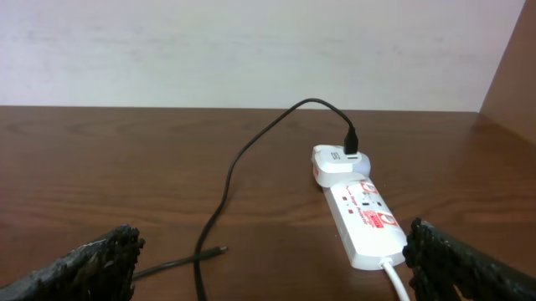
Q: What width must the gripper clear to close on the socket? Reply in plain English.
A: 0.063 m
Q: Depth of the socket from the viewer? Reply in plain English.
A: 0.296 m or so.
